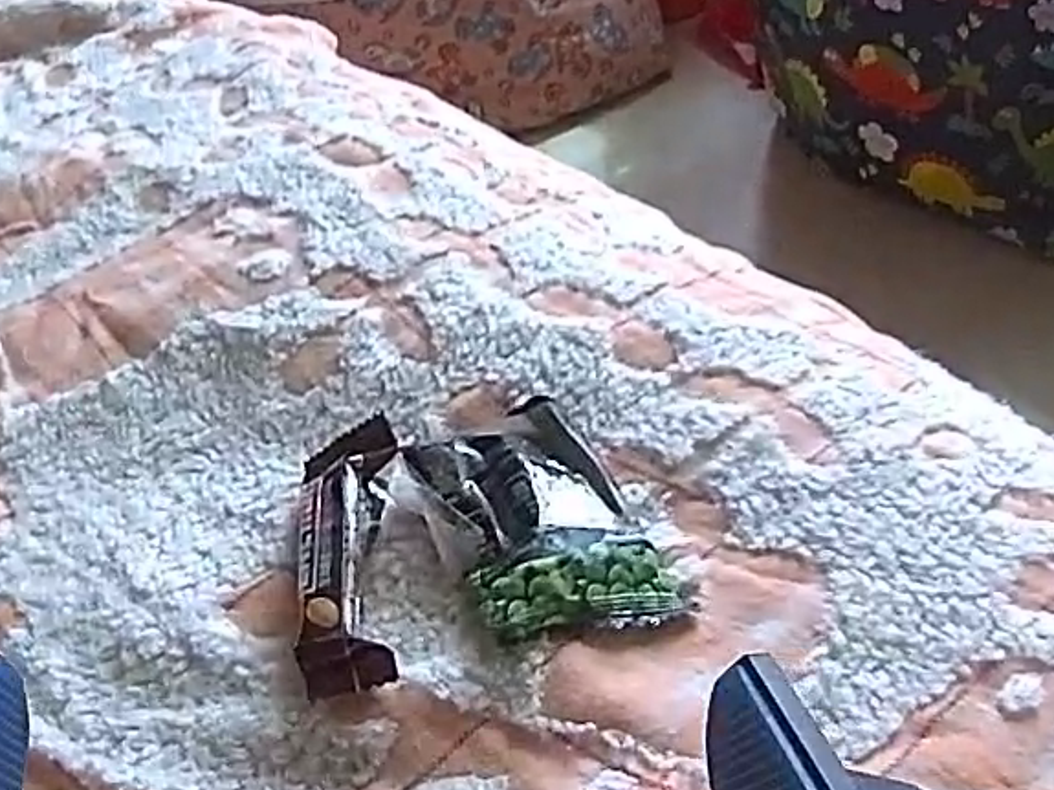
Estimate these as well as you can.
Q1. How broad is the green pea packet?
A1. Approx. 4 cm

Q2. Next, the distance between the green pea packet at 523,510 and the dinosaur-print laundry bag at 992,55.
A2. Approx. 91 cm

